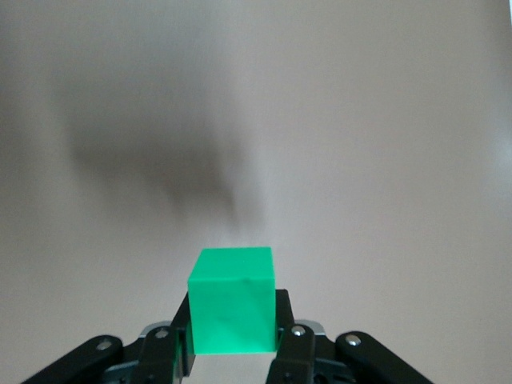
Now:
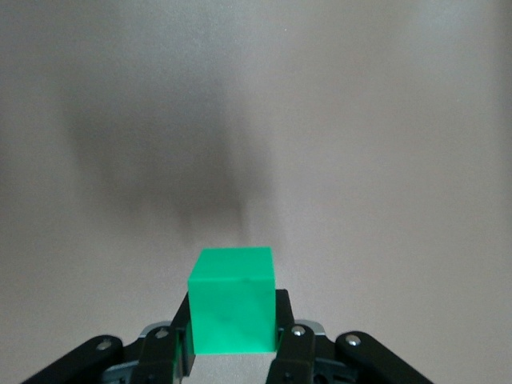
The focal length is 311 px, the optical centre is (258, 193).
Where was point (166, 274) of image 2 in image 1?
[150, 12]
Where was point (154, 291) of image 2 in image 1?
[140, 29]
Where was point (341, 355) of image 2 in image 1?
on the gripper
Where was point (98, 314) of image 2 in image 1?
[85, 49]
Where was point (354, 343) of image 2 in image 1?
on the gripper
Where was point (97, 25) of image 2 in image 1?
out of view
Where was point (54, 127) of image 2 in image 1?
out of view
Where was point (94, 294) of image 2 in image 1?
[80, 27]
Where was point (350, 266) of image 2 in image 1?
[332, 18]
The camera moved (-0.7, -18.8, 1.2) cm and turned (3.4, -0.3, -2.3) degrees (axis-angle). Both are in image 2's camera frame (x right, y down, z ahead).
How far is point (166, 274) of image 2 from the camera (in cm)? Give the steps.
In image 1: (150, 12)
Lens distortion: small
With the camera's turn undone = (150, 12) rotated by (-3.4, 0.3, 2.3) degrees = (162, 32)
Disparity in y = 32 − 274 = -242 px
Pixels from centre = 32 − 193 = -161 px
Depth = (focal length × move down − pixels from centre × move ahead) ÷ disparity = (311 × (-18.8) − (-161) × 1.2) ÷ (-242) = (-5846.8 − (-193.2)) ÷ (-242) = -5653.6 ÷ (-242) = 23.4 cm
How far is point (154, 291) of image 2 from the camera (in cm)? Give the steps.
In image 1: (140, 29)
Lens distortion: small
With the camera's turn undone = (140, 29) rotated by (-3.4, 0.3, 2.3) degrees = (151, 48)
Disparity in y = 48 − 291 = -243 px
Pixels from centre = 48 − 193 = -145 px
Depth = (focal length × move down − pixels from centre × move ahead) ÷ disparity = (311 × (-18.8) − (-145) × 1.2) ÷ (-243) = (-5846.8 − (-174)) ÷ (-243) = -5672.8 ÷ (-243) = 23.3 cm
